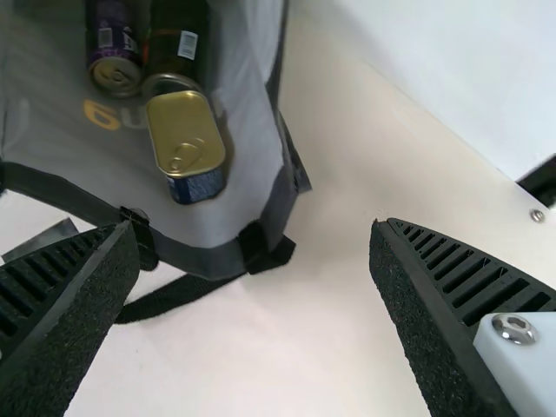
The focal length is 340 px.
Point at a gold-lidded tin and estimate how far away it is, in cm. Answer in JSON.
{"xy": [189, 151], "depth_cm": 29.0}
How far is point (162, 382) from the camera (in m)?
0.259
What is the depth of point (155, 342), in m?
0.271
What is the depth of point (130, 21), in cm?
35.8
